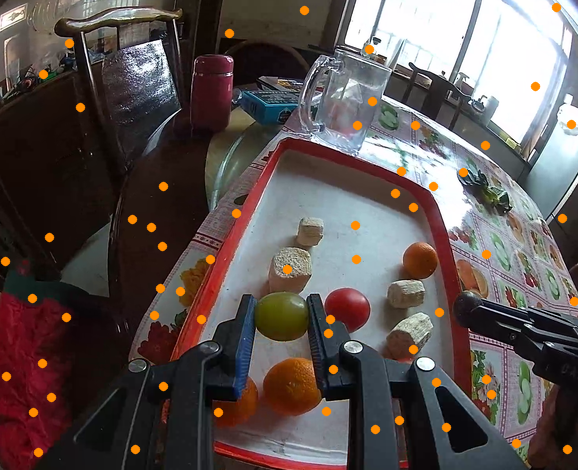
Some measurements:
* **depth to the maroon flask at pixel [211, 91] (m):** 0.318
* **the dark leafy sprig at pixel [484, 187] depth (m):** 0.388
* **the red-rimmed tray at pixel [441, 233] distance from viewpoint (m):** 0.235
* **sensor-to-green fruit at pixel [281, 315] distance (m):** 0.107
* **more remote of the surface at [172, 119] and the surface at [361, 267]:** surface at [172, 119]
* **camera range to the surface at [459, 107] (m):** 1.114
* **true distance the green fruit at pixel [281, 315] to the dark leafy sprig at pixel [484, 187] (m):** 0.529
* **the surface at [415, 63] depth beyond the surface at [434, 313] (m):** 1.032
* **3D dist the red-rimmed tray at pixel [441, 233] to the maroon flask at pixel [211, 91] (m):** 0.377
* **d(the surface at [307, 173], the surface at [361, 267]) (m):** 0.128
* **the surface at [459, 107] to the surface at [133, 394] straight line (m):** 1.797
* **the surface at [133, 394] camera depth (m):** 0.050
